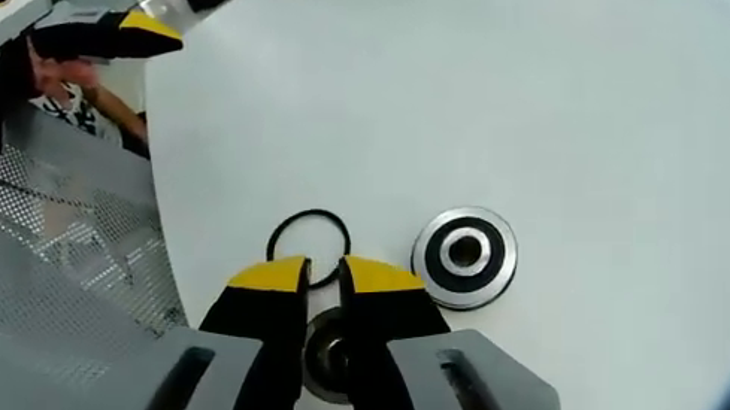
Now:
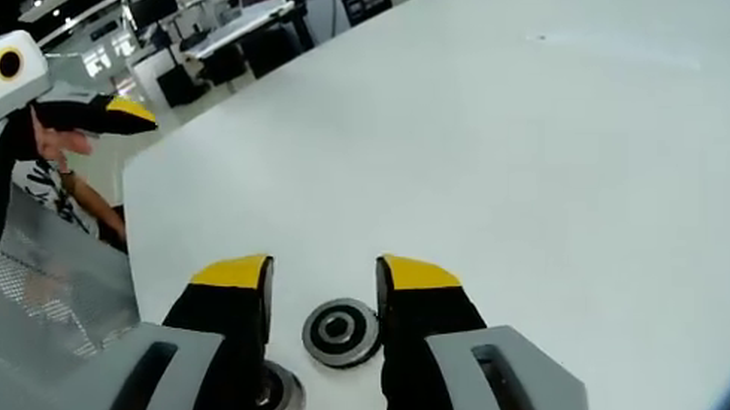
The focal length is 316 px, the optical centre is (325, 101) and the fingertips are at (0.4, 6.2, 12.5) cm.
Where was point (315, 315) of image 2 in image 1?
[432, 237]
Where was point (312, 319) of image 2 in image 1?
[428, 242]
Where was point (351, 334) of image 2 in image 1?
[486, 261]
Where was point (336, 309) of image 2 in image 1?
[460, 226]
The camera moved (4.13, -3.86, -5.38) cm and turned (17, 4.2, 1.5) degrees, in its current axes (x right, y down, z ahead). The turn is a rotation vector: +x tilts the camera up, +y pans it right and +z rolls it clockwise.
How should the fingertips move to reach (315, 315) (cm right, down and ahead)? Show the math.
Same point in image 1: (432, 237)
Lens distortion: too large to triangulate
Estimated depth ≈ 14.9 cm
Right of the camera ≈ -0.6 cm
Down from the camera ≈ 12.1 cm
From the fingertips = (right, down, depth) - fingertips = (-0.6, 12.1, 14.9) - (0.4, 6.2, 12.5) = (-1.0, 5.9, 2.4) cm
Would the fingertips close on that exact spot? no
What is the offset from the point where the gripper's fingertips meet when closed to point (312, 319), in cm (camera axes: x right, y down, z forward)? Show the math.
Same point in image 1: (428, 242)
Lens distortion: too large to triangulate
Estimated depth ≈ 14.6 cm
Right of the camera ≈ -0.7 cm
Down from the camera ≈ 12.2 cm
From the fingertips = (right, down, depth) - fingertips = (-0.7, 12.2, 14.6) - (0.4, 6.2, 12.5) = (-1.1, 6.0, 2.1) cm
Would the fingertips close on that exact spot? no
